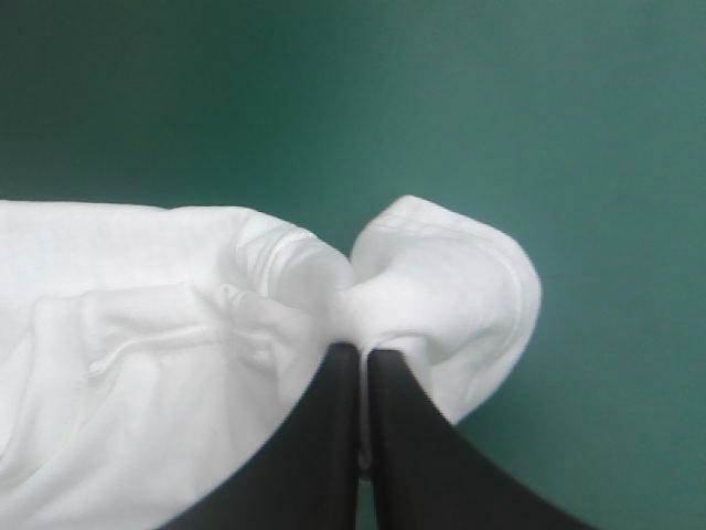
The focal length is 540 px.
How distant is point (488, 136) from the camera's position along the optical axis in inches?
8.86

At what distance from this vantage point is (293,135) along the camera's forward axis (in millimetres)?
234

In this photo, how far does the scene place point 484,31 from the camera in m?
0.235

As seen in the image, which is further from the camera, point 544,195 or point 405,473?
point 544,195

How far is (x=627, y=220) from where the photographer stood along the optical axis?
8.37 inches

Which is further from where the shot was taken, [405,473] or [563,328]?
[563,328]

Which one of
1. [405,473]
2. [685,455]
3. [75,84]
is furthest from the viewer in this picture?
[75,84]

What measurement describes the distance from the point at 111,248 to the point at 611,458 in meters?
0.197

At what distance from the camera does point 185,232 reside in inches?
8.07

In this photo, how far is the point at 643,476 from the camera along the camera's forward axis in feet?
0.631

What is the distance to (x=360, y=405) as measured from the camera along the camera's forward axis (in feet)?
0.338

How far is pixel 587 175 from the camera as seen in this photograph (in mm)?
218

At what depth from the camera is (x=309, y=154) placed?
0.231 metres

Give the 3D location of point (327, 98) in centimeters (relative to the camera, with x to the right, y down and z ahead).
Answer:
(-1.1, -6.1, 23.5)

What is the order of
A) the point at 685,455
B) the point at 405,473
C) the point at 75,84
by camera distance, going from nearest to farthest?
1. the point at 405,473
2. the point at 685,455
3. the point at 75,84

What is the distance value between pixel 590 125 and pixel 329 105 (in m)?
0.108

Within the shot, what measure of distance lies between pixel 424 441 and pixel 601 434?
0.147 metres

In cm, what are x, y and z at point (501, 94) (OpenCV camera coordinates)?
(6.2, -6.0, 22.8)

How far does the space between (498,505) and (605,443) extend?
158mm

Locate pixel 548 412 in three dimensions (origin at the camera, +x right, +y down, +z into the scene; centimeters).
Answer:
(7.2, 6.3, 20.0)

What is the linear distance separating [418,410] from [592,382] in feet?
0.452

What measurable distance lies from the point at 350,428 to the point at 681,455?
0.536 ft
